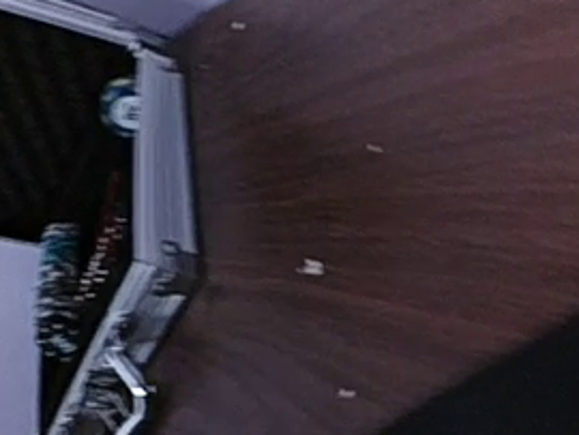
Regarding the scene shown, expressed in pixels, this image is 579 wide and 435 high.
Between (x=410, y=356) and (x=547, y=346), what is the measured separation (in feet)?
0.181

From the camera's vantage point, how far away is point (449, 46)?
22.9cm

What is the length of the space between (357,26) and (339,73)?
2.1 cm

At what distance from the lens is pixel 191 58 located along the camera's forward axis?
49.0cm

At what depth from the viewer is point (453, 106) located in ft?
0.712

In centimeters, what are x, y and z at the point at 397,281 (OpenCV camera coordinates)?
(3.2, 1.9, 21.4)

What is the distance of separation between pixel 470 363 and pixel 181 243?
0.688 ft

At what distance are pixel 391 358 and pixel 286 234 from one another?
0.093m

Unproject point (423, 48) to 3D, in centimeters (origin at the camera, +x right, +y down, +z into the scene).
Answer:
(4.4, -5.8, 24.2)

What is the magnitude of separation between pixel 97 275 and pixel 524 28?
13.48 inches

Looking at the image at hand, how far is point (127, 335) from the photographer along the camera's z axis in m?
0.361

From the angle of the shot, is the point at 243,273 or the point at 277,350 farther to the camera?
the point at 243,273

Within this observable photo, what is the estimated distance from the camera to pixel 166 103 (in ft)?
1.470

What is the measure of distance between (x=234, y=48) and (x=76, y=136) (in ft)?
0.559

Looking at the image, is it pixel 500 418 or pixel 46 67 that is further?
pixel 46 67

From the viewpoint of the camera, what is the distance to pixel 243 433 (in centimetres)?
27.3

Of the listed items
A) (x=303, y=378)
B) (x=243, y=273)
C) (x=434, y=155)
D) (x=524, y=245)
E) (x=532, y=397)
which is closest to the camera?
(x=532, y=397)

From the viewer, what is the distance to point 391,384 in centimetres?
20.3

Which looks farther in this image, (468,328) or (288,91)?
(288,91)

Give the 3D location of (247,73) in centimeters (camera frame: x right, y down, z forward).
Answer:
(-2.3, -7.7, 38.6)

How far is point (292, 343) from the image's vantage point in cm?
25.9

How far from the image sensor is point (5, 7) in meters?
0.434

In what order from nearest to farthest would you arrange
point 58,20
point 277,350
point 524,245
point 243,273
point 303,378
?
point 524,245
point 303,378
point 277,350
point 243,273
point 58,20
